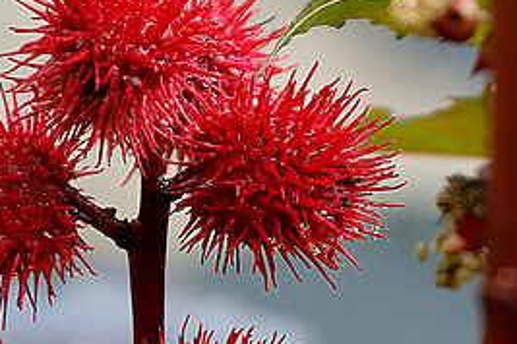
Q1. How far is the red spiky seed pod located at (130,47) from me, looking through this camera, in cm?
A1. 22.5 cm, roughly.

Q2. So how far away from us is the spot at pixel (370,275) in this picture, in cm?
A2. Estimated at 26.4 cm.

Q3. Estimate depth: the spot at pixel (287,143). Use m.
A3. Around 0.229 m.

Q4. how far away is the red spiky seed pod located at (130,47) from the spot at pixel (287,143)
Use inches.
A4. roughly 0.9 in

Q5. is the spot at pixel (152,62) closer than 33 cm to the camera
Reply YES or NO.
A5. YES

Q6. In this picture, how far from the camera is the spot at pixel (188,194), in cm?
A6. About 23.3 cm.

